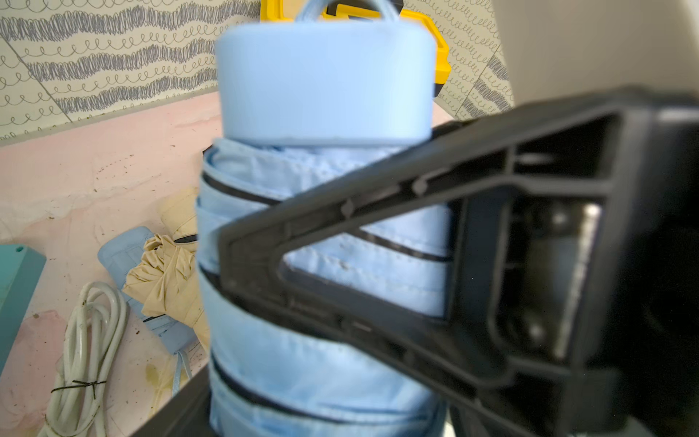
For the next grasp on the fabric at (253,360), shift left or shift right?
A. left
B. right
A
